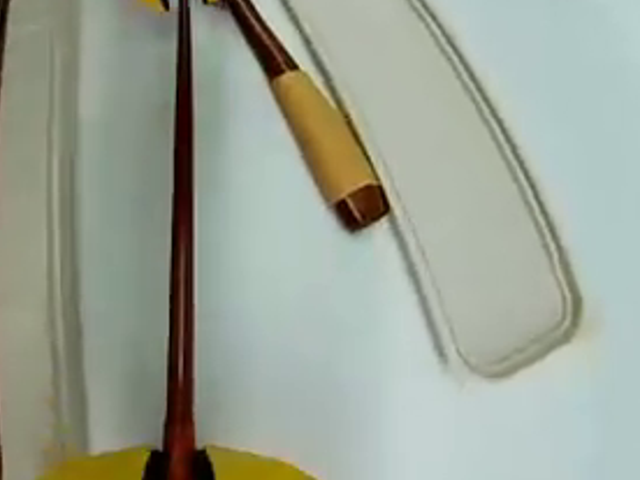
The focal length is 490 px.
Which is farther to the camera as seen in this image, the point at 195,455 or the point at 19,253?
the point at 19,253

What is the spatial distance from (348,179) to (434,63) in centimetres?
6.5

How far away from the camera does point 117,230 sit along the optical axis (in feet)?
0.435

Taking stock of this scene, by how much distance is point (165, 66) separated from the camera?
153 mm

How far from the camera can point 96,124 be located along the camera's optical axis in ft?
0.467

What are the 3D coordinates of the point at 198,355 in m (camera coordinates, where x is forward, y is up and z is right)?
(0.126, -0.031, -0.032)

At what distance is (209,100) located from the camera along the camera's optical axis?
0.495 ft

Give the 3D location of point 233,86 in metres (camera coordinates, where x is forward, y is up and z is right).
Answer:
(0.154, 0.050, -0.027)

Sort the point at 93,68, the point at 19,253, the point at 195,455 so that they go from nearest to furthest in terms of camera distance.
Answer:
the point at 195,455, the point at 19,253, the point at 93,68

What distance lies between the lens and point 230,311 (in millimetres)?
131

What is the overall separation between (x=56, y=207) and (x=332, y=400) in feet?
0.323

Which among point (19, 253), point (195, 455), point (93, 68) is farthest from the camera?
point (93, 68)

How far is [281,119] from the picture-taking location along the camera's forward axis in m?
0.152

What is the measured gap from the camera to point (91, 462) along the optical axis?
85 mm

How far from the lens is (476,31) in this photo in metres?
0.180

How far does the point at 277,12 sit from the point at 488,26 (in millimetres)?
89

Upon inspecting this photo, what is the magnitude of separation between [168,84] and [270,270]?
7.1 cm

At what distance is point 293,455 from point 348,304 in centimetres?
4.4

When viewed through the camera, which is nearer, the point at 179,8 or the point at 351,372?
the point at 351,372

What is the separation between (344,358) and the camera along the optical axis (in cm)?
13.2

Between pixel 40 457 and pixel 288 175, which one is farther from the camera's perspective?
pixel 288 175

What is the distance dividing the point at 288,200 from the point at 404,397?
66mm

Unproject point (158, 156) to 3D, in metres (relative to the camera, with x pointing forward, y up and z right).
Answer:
(0.142, 0.026, -0.049)
